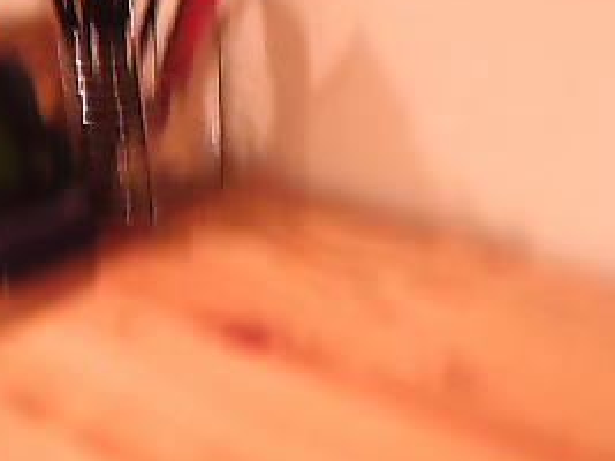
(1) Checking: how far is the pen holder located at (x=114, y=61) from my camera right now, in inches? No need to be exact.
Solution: 32 in.
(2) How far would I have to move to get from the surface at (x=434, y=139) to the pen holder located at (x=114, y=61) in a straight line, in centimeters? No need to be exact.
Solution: 26 cm.
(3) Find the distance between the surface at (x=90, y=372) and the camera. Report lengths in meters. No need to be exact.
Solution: 0.68 m.
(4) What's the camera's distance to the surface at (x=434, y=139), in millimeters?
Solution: 840 mm.
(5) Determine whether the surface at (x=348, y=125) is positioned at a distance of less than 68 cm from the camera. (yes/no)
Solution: No.
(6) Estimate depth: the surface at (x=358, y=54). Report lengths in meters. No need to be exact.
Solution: 0.85 m.
